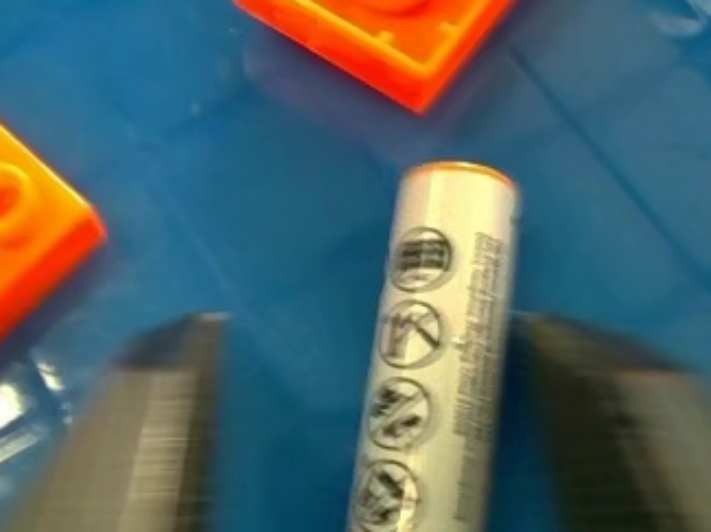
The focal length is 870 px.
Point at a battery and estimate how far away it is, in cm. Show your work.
Position in the image: (432, 382)
Edges: (370, 373), (500, 388)
Size in the image = sqrt((500 - 370)^2 + (388 - 373)^2) = 131 px
Physical size ≈ 1.5 cm
Distance from the camera = focal length * physical size / size in the image = 870 * 1.5 / 131 = 10.0 cm
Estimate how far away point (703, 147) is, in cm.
11.4
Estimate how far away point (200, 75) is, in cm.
12.5
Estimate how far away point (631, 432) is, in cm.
7.5
